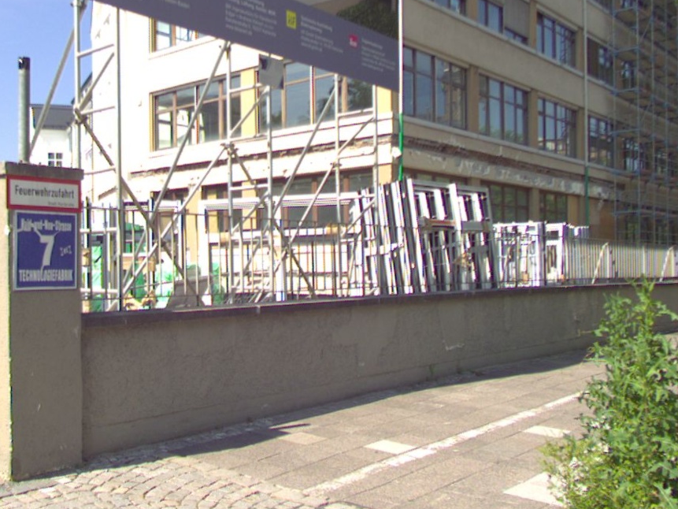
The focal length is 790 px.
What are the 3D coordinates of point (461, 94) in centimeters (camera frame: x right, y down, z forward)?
(452, -601, 3187)

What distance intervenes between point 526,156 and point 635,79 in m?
17.5

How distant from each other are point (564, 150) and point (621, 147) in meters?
6.47

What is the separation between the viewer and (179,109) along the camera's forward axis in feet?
117

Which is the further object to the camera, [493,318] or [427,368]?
[493,318]

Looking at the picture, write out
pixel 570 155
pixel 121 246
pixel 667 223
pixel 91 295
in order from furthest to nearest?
pixel 667 223, pixel 570 155, pixel 121 246, pixel 91 295

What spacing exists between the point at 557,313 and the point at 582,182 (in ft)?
101

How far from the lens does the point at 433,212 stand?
12779 mm

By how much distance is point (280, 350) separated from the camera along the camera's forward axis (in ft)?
22.9

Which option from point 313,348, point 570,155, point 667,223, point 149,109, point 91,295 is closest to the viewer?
point 91,295

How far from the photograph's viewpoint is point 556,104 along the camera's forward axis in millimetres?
38995

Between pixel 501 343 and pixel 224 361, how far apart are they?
210 inches

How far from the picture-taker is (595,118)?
43.4 m

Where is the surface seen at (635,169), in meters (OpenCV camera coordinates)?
(17.24, -4.88, 51.57)

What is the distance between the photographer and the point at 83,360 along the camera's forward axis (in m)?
5.10

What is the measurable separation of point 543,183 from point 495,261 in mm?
27465

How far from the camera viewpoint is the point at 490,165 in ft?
109

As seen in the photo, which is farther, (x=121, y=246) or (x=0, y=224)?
(x=121, y=246)

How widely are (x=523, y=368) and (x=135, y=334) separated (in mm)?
6510

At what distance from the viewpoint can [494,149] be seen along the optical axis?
3304cm

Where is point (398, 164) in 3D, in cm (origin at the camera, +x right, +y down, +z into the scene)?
(184, -287, 2681)

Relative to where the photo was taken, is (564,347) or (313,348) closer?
(313,348)

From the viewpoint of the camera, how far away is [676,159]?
179 feet
